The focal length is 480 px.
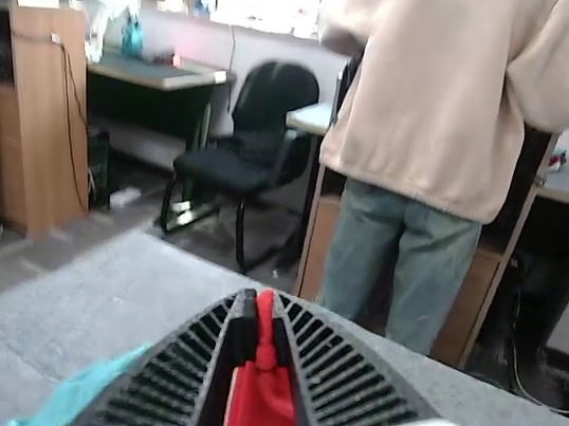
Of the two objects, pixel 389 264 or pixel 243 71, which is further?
pixel 243 71

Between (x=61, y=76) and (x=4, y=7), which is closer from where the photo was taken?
(x=4, y=7)

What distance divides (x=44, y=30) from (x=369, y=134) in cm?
132.1

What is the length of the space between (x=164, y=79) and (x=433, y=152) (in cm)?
134.2

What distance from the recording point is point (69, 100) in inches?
75.24

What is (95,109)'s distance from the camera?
2.396 metres

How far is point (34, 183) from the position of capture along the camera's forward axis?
6.133 ft

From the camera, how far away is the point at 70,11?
5.919 feet

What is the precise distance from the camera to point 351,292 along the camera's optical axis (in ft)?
3.840

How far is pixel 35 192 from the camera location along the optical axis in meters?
1.886

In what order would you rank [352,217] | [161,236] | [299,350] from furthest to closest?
[161,236], [352,217], [299,350]

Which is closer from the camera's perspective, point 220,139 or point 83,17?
point 83,17

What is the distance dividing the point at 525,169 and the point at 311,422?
1322 millimetres

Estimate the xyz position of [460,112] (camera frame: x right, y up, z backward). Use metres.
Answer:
(0.349, 0.199, -0.960)

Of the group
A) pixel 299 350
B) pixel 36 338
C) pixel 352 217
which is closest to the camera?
pixel 299 350

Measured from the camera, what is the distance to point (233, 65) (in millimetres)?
2375

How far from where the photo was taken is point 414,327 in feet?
3.675

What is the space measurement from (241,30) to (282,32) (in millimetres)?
221

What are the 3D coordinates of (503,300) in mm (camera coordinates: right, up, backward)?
(753, -301, -1662)

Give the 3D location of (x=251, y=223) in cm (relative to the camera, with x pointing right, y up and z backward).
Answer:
(-16.1, -5.1, -233.5)

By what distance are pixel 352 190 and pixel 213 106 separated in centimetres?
152.1

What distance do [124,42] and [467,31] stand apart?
6.207 feet

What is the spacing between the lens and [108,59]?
2167 millimetres
